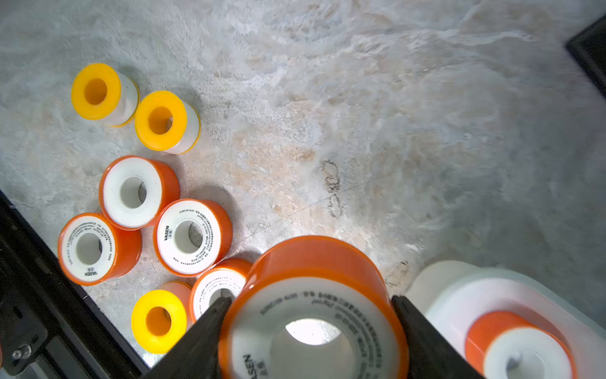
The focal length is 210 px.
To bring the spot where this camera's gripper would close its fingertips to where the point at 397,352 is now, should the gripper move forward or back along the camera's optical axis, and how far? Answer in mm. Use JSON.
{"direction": "back", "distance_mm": 25}

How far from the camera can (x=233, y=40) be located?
0.233 meters

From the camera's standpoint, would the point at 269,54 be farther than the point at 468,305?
Yes

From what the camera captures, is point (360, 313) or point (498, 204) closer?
point (360, 313)

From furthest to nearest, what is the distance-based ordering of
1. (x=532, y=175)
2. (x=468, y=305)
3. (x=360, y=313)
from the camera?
(x=532, y=175) > (x=468, y=305) > (x=360, y=313)

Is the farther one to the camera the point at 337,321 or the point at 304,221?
the point at 304,221

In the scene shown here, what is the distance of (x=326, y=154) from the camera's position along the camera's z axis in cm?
22.2

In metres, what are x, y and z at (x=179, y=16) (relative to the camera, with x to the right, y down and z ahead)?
(-0.146, -0.179, 0.239)

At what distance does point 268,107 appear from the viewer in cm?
22.9

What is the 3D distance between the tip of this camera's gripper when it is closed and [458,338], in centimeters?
14.9

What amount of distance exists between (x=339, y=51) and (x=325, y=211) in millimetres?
157

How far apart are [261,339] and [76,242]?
27.5 centimetres

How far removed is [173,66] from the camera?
239mm

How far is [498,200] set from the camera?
208 mm

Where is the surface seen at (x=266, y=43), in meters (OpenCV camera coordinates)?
(-0.045, -0.145, 0.230)

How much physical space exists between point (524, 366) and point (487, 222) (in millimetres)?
107

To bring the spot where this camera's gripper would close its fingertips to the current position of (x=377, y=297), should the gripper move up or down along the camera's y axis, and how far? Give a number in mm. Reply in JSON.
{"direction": "up", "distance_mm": 18}

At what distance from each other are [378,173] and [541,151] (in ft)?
0.515

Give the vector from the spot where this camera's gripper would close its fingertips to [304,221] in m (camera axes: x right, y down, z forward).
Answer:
(-0.004, -0.017, 0.128)

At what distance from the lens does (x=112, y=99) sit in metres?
0.220

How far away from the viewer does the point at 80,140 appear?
0.250 metres

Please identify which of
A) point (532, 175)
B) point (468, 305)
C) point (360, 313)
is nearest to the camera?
point (360, 313)

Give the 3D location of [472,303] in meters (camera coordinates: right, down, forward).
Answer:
(0.127, 0.083, 0.163)

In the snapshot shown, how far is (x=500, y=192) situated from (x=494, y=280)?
88 millimetres

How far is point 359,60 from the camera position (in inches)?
8.74

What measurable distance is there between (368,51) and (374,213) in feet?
0.512

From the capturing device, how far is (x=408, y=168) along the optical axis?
8.48 inches
